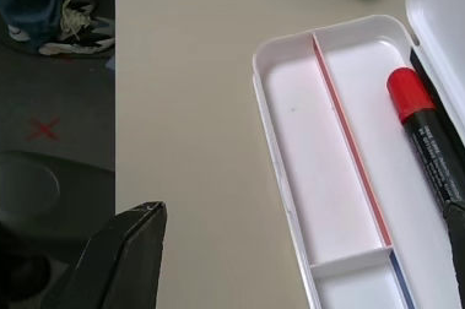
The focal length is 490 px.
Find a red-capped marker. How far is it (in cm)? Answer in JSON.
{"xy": [416, 110], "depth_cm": 23.1}
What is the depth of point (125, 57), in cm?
29.6
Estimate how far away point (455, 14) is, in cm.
23.3
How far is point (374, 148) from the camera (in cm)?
23.7
